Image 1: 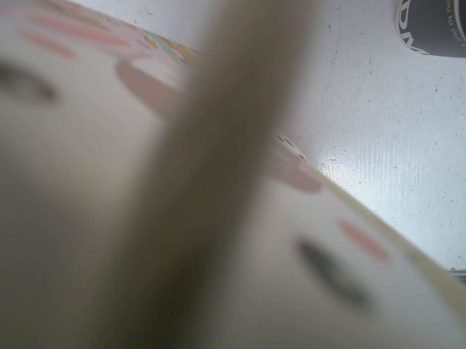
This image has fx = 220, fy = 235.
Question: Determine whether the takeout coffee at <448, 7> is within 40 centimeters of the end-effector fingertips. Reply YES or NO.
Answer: YES.

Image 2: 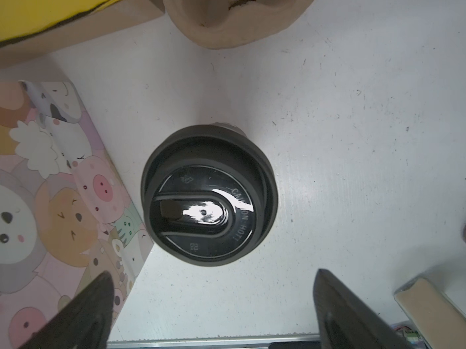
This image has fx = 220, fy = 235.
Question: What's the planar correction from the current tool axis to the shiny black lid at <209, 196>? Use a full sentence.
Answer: Aligning the claw with the shiny black lid at <209, 196> in the gripper's own frame takes 0.4 centimeters to the right and 1.4 centimeters up.

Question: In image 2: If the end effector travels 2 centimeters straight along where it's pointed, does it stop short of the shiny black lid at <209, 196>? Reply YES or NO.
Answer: YES.

